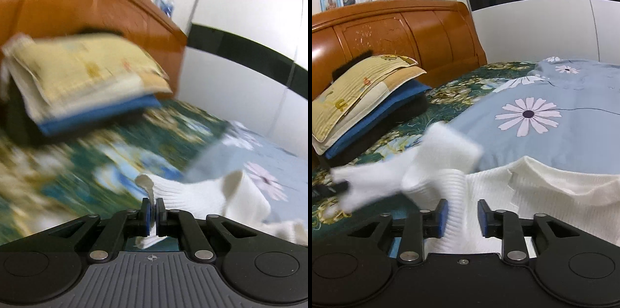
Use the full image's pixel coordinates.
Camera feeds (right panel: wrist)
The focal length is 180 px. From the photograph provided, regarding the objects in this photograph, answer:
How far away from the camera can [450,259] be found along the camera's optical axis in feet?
0.181

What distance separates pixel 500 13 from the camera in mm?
1193

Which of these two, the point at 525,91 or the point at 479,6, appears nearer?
the point at 525,91

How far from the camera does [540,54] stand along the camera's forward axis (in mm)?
1232

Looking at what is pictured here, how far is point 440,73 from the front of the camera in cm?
97.0

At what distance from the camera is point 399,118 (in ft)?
1.962

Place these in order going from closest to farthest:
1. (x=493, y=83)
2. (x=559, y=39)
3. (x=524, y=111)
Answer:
(x=524, y=111), (x=493, y=83), (x=559, y=39)

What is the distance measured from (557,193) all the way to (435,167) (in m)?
0.138

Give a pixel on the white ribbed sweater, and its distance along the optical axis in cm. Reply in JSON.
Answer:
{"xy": [548, 195], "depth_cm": 18.0}

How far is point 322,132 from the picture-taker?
36.4 cm

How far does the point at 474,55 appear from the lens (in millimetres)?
1201

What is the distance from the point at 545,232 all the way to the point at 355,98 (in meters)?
0.527

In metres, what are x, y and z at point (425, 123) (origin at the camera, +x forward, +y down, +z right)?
(0.566, -0.096, -0.128)

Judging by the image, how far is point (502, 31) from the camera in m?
1.276

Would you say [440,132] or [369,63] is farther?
[369,63]

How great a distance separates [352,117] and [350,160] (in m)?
0.129

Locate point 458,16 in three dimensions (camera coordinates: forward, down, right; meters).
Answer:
(1.048, -0.985, -0.054)

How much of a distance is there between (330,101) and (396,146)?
9.30 inches
